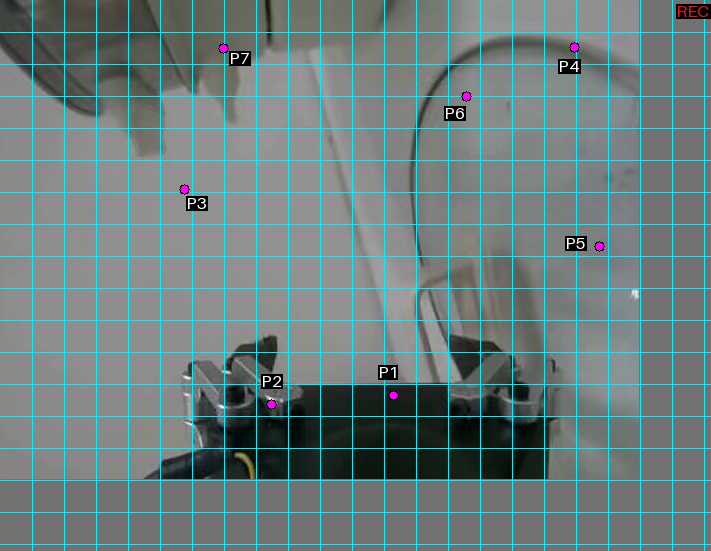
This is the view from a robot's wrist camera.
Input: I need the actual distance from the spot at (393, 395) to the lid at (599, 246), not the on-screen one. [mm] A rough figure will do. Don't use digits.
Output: One hundred seven millimetres
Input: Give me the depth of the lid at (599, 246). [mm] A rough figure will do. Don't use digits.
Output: One hundred seventy-four millimetres
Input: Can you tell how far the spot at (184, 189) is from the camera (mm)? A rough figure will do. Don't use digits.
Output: Five hundred eighty-four millimetres
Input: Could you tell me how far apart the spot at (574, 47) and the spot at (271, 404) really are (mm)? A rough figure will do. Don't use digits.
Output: One hundred seventy-six millimetres
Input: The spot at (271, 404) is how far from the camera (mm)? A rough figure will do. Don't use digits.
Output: One hundred fifty-eight millimetres
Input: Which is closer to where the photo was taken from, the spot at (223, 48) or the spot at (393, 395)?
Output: The spot at (393, 395)
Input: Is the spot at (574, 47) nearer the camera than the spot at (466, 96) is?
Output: Yes
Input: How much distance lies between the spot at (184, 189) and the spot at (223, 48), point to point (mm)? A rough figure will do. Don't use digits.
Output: Three hundred fifty-one millimetres
